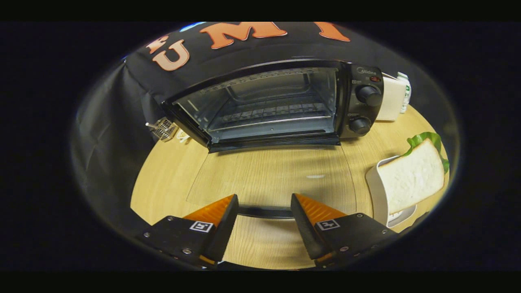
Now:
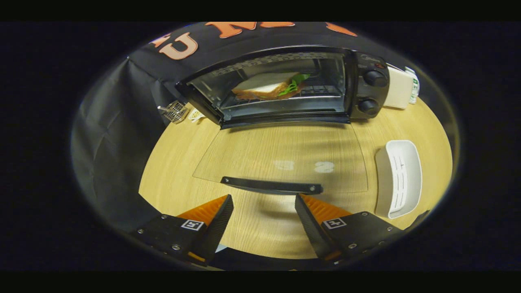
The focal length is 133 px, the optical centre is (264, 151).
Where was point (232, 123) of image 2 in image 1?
[220, 147]
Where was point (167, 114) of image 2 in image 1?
[155, 131]
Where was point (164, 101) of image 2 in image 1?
[153, 117]
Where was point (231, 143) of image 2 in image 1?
[220, 166]
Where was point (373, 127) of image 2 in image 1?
[364, 145]
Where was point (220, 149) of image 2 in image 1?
[209, 171]
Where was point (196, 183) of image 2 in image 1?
[186, 206]
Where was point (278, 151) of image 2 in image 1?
[268, 175]
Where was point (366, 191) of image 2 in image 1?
[360, 210]
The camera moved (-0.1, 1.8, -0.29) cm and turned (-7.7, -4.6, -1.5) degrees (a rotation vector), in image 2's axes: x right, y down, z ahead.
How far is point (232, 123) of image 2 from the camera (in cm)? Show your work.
Match in image 1: (220, 147)
Lens distortion: too large to triangulate
Depth ≈ 29.2 cm
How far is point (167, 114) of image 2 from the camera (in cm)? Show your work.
Match in image 1: (155, 131)
Lens distortion: too large to triangulate
Depth ≈ 47.3 cm
